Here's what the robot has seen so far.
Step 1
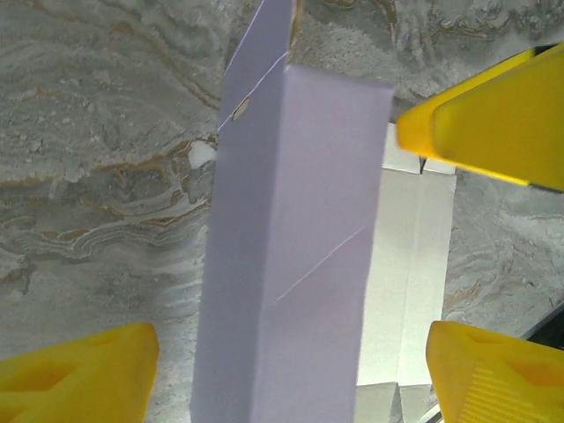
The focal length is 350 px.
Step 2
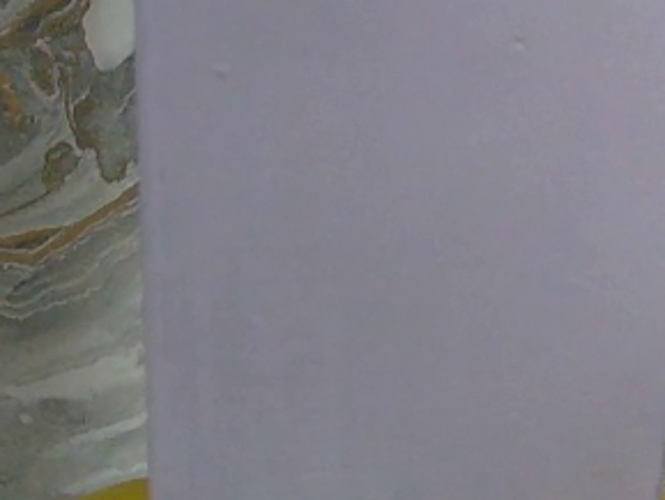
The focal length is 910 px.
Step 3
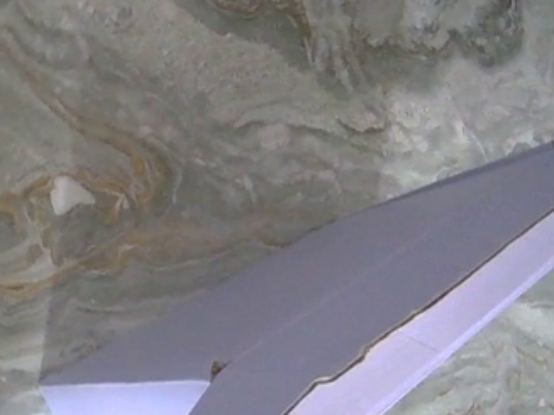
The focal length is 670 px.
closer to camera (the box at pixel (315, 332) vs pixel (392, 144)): The box at pixel (315, 332).
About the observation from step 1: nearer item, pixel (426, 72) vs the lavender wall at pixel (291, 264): The lavender wall at pixel (291, 264).
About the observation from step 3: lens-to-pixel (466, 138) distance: 503 mm.
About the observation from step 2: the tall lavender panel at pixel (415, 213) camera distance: 59 mm.
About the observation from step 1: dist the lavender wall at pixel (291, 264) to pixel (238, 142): 81 mm.
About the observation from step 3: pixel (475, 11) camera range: 552 mm.
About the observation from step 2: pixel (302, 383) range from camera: 62 mm.
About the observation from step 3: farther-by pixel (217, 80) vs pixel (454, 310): 149 mm.
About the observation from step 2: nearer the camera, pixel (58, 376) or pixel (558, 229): Pixel (558, 229).
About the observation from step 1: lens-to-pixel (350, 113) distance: 114 mm.
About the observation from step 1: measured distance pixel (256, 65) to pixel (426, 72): 218 mm.
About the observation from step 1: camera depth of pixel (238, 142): 169 mm.
